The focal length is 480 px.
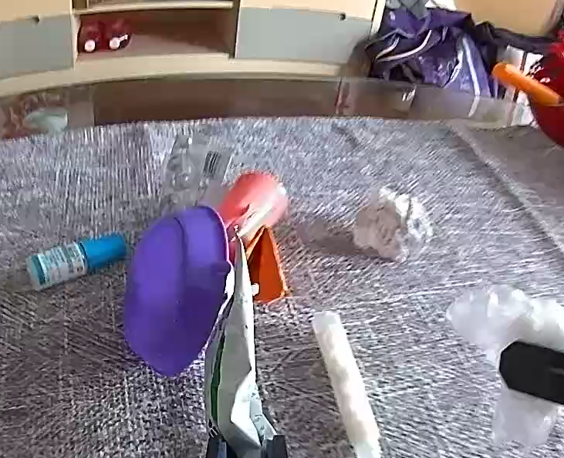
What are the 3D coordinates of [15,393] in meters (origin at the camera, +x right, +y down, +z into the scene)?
(-0.122, 0.070, 0.182)

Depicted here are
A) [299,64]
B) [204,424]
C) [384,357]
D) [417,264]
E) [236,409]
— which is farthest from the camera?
[299,64]

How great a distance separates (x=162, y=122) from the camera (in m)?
0.398

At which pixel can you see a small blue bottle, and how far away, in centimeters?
(75,260), 23.5 centimeters

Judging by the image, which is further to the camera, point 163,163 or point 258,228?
point 163,163

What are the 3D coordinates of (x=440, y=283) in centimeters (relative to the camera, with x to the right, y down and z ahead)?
(9.9, 3.1, 28.5)

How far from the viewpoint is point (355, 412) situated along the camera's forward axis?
0.635 feet

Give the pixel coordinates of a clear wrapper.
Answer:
(194, 168)

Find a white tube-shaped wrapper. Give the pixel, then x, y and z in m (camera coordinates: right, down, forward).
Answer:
(349,388), at (0.031, 0.070, 0.202)

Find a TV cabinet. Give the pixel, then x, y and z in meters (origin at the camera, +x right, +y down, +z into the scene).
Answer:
(156, 14), at (-0.406, -0.757, 1.479)

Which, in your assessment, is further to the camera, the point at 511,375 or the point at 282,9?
the point at 282,9

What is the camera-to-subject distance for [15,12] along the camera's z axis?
3.800 feet

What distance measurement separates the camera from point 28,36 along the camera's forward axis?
1.219m

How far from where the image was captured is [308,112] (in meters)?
0.453

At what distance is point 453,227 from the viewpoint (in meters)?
0.337

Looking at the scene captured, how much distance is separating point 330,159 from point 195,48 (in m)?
1.271

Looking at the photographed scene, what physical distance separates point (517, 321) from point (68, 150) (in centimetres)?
33.3

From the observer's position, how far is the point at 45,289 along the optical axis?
0.766 feet

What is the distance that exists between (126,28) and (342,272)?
1.469 metres

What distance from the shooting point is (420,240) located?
284mm

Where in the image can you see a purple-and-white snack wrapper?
(190, 307)

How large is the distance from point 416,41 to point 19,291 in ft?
5.271
